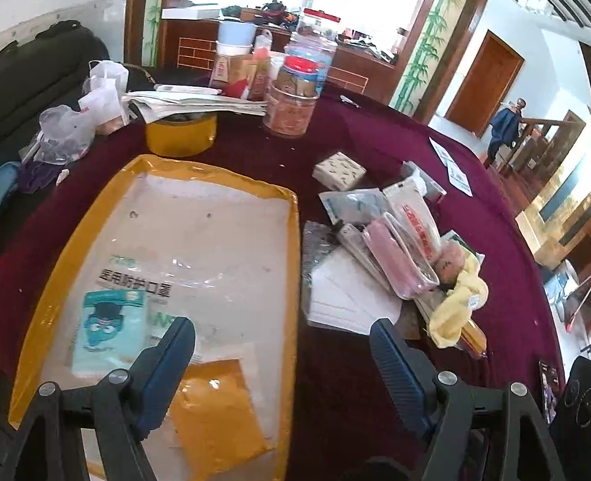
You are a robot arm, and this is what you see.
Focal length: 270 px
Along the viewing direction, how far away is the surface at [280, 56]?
43.5 cm from the camera.
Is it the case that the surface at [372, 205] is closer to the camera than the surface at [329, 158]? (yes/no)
yes
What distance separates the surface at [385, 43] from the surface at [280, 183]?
My estimate is 124.0 cm.
